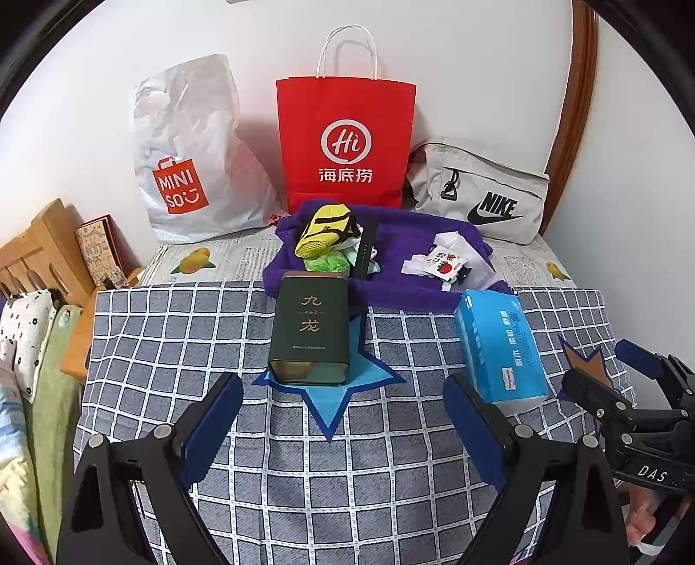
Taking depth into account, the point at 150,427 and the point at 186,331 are 14.1 cm apart.
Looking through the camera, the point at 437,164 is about 44.7 cm away.
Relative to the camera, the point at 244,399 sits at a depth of 27.2 cm.
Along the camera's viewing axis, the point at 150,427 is 22.8 cm out.
